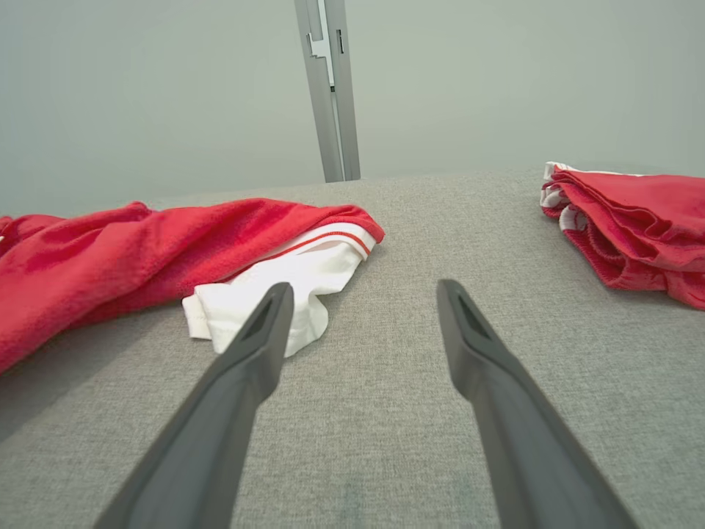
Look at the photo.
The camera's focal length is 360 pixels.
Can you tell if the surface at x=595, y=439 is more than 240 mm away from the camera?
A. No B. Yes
A
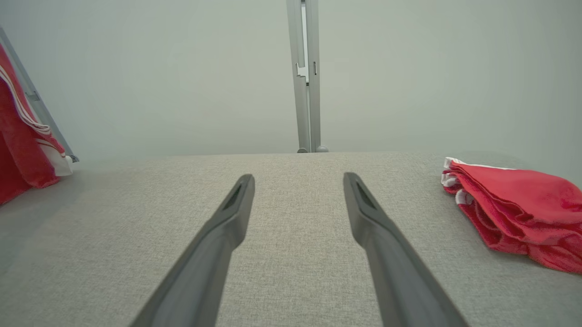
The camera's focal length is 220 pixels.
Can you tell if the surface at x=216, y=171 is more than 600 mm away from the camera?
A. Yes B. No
B
